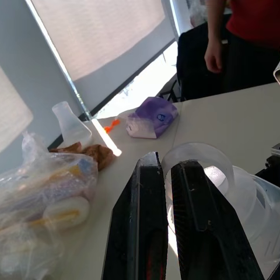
Question: What distance is the spot at pixel (65, 51) from the camera at, in inches? Reply in plain English.
Answer: 40.4 inches.

Question: Please tell me whether the spot at pixel (140, 188) or the spot at pixel (220, 162) is farther from the camera. Reply in plain English.
Answer: The spot at pixel (220, 162) is the more distant one.

Question: Could you check if the spot at pixel (94, 203) is closer to the camera than 30 inches?
Answer: Yes

Question: Estimate the camera's range to the spot at pixel (33, 154). In inches, please. Reply in plain English.
Answer: Looks like 20.0 inches.

Question: Between the spot at pixel (63, 114) and the spot at pixel (177, 168), which is nearer the lens? Reply in plain English.
Answer: The spot at pixel (177, 168) is closer to the camera.

Question: Roughly how far is the spot at pixel (63, 114) from the spot at pixel (65, 51) in the actual scene, in inches? Reply in plain English.
Answer: Somewhere around 19.9 inches.

